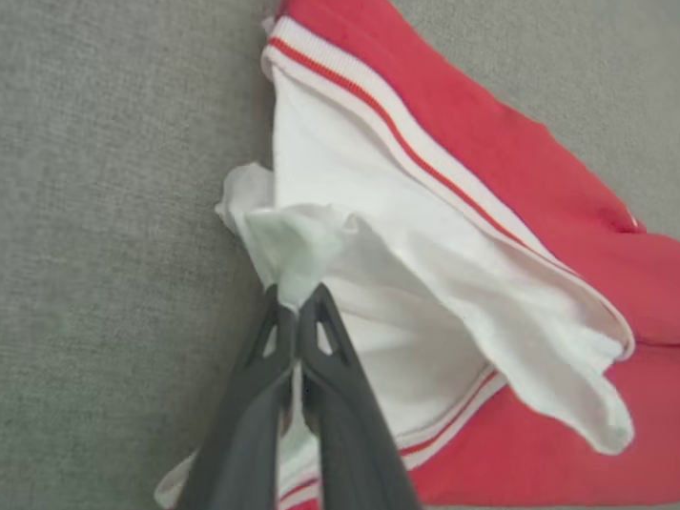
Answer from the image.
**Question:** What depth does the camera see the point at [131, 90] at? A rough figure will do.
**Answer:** around 5 inches

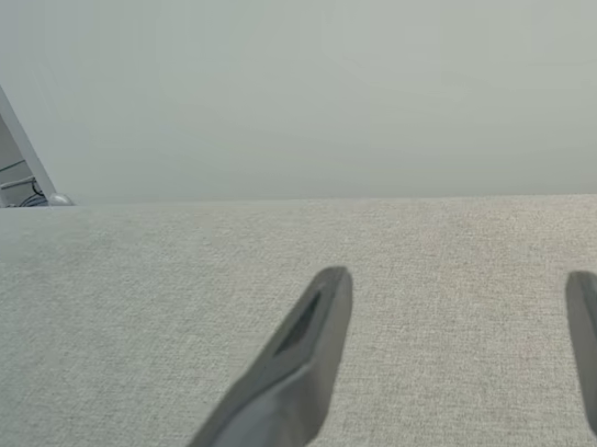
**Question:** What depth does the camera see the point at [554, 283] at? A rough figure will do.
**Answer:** around 12 inches

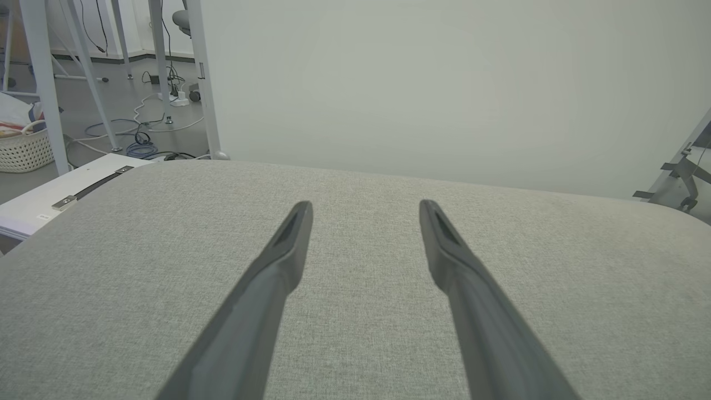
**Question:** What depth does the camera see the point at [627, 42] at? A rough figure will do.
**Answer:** around 21 inches

